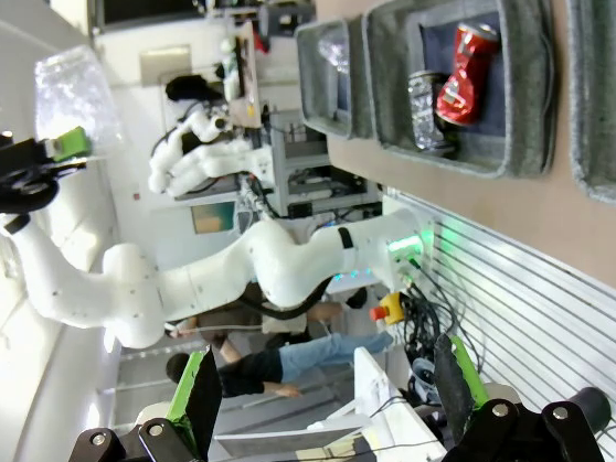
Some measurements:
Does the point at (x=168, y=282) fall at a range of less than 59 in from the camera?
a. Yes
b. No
a. Yes
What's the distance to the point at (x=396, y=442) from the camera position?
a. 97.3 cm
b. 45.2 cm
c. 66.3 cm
a. 97.3 cm
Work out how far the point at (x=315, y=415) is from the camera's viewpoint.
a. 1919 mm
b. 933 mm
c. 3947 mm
c. 3947 mm
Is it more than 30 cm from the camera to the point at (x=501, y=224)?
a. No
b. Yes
b. Yes
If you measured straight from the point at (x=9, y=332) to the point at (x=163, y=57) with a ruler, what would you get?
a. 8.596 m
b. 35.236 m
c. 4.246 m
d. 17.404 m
c. 4.246 m
